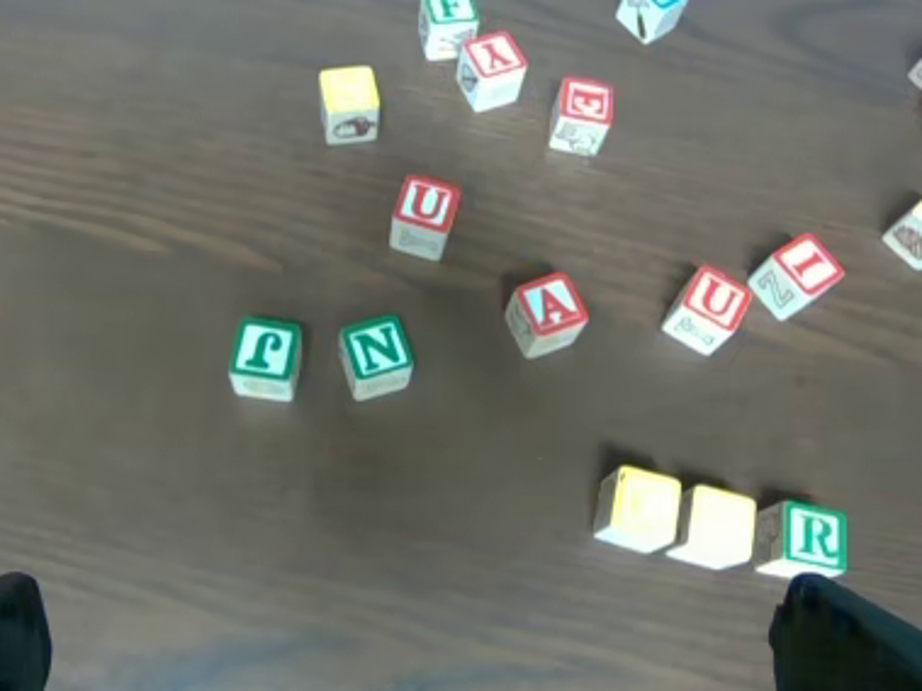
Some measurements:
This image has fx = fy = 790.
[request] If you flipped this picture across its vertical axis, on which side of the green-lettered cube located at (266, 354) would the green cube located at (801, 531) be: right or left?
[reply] Left.
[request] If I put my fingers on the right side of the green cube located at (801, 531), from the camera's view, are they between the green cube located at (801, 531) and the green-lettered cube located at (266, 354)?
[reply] No.
